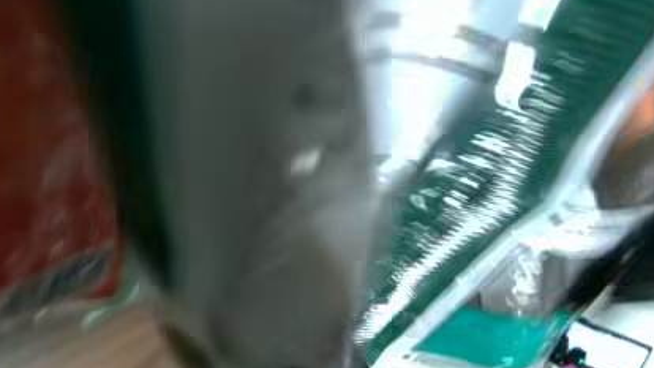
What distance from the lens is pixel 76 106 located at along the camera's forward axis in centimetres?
12.5

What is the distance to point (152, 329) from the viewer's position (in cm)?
22.8

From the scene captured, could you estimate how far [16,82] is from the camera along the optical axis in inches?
4.28

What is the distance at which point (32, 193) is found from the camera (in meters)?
0.121

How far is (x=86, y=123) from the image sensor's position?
12.9cm

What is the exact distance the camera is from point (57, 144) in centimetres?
12.4

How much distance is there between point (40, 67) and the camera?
4.44 inches

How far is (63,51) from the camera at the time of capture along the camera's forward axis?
11.7 centimetres

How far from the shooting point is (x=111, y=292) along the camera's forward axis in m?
0.173
